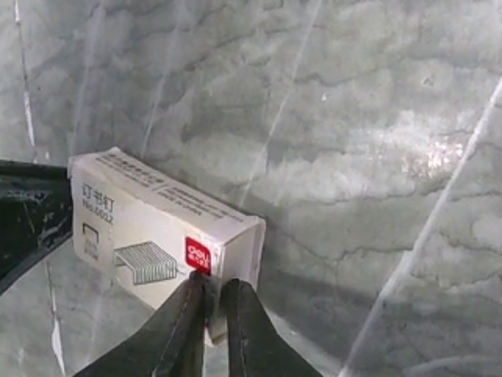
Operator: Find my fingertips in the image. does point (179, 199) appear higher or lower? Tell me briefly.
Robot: In the image, point (179, 199) appears higher than the fingertips.
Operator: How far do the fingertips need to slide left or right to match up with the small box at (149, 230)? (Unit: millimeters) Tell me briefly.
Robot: For the small box: 17 millimetres left.
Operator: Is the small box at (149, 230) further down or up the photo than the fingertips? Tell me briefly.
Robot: The small box at (149, 230) is further up in the photo.
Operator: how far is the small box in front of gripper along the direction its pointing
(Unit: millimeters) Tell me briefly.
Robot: Something like 14 millimetres.
